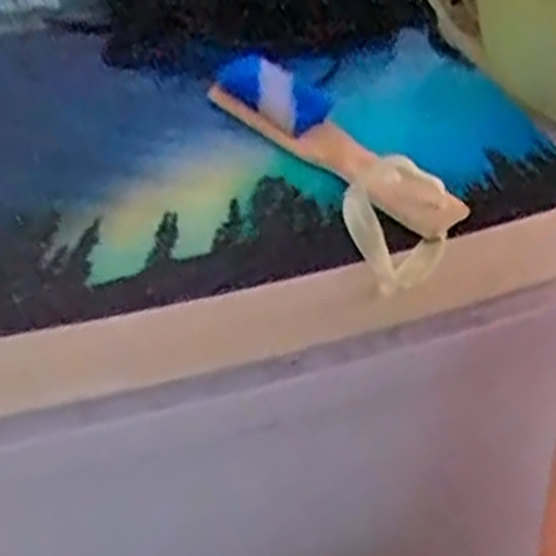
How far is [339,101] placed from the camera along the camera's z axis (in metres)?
0.657

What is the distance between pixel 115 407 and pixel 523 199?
0.300 m

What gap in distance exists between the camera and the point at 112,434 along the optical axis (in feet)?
1.695

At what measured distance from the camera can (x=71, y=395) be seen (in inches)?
20.11

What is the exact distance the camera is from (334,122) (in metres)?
0.635

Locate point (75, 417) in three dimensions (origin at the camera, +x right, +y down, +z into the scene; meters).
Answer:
(-0.108, 0.075, 0.508)

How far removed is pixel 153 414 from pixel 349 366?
0.380ft

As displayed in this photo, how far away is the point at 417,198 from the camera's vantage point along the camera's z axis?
22.30 inches

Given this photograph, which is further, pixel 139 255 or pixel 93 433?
pixel 139 255

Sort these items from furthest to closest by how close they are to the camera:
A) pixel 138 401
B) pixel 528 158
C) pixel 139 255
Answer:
1. pixel 528 158
2. pixel 139 255
3. pixel 138 401

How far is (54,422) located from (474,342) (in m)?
0.249

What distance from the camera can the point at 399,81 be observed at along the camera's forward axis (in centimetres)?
70.5

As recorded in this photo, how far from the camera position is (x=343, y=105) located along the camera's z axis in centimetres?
65.6

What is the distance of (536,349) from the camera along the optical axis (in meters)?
0.578

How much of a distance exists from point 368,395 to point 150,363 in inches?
5.24

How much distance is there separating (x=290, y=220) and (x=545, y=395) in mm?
200

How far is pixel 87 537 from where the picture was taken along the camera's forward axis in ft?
1.830

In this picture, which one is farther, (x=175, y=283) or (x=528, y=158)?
(x=528, y=158)

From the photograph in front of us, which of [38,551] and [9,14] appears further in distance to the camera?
[9,14]

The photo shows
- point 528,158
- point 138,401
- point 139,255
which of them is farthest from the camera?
point 528,158

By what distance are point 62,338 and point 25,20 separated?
1.133 feet

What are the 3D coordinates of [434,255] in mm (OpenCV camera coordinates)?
(94, -14, 557)

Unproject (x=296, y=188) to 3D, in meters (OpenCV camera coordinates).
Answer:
(0.012, -0.057, 0.597)
